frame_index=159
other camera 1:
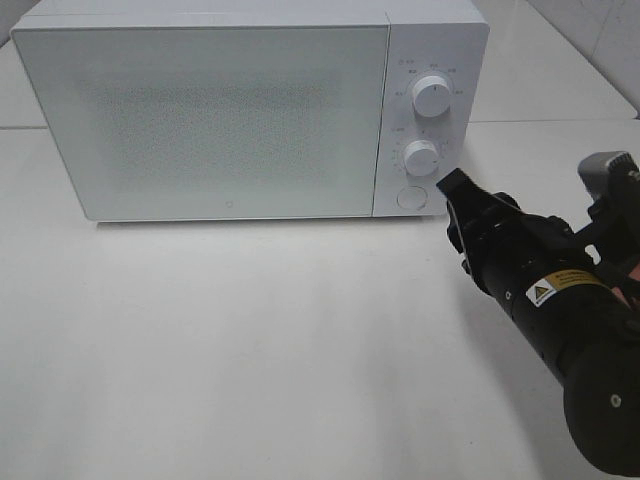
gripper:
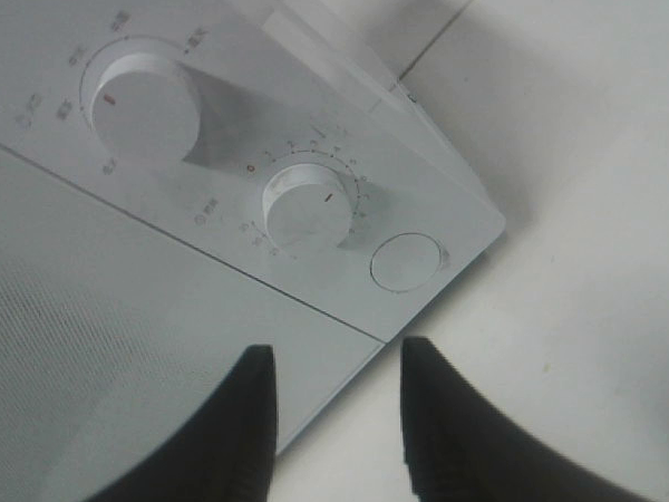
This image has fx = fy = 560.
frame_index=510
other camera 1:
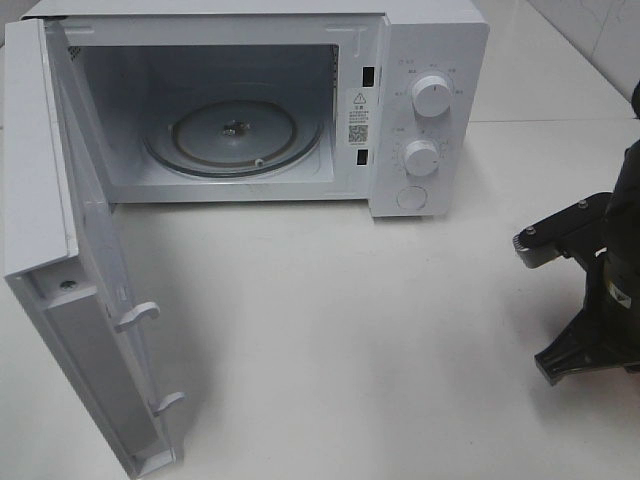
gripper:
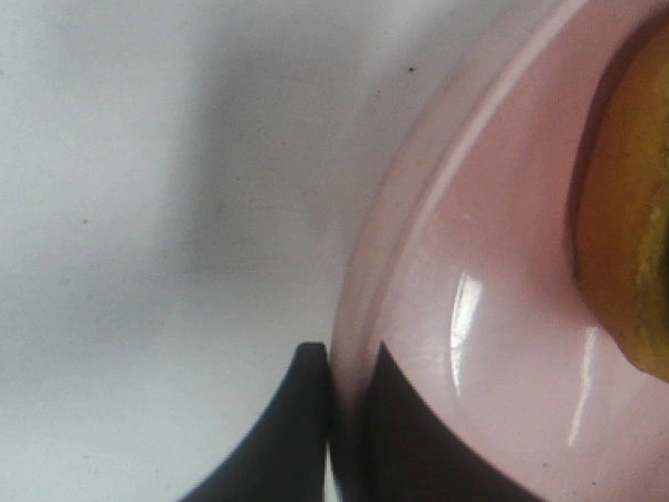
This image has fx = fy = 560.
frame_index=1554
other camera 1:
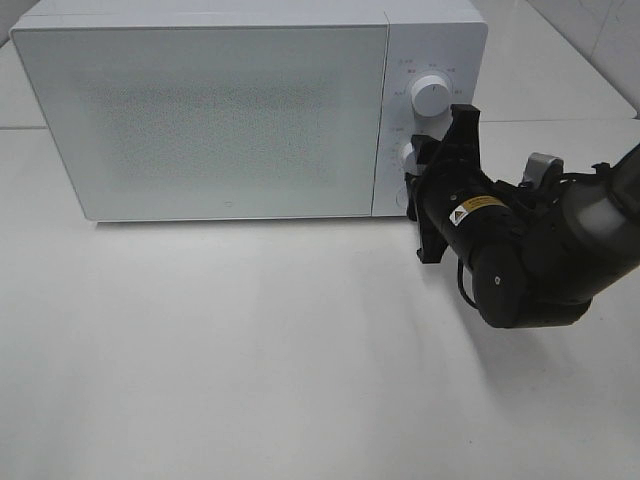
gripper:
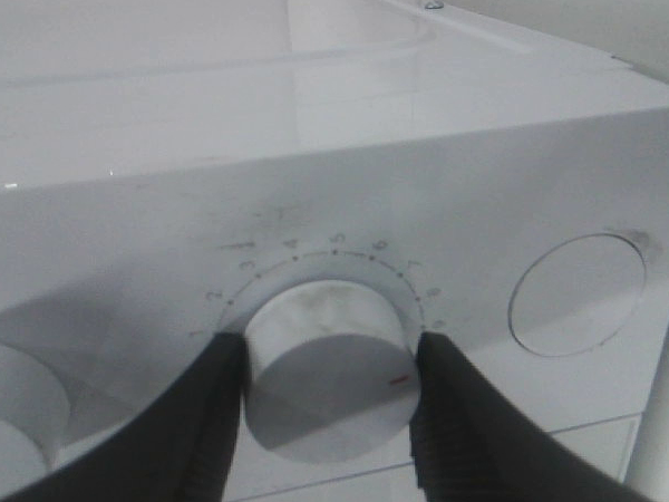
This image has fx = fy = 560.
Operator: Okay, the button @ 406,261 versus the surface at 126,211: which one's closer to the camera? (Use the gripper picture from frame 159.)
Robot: The surface at 126,211
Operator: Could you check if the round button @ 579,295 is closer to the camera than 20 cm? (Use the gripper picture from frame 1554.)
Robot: Yep
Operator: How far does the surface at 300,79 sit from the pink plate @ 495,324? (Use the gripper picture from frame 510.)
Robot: 7.9 cm
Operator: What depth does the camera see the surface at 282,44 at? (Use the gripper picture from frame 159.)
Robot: 20.4 cm
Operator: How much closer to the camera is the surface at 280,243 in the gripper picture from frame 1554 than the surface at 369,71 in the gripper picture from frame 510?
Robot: 4.7 cm
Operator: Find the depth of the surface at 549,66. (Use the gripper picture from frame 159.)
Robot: 33.9 cm
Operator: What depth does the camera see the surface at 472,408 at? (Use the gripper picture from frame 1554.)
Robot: 9.4 cm
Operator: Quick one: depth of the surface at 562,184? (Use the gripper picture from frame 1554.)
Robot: 11.8 cm
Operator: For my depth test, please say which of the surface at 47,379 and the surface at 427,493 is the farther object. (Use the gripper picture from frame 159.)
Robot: The surface at 47,379
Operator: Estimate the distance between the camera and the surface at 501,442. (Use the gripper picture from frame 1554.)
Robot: 8.4 cm
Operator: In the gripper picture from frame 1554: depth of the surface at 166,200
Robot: 10.1 cm
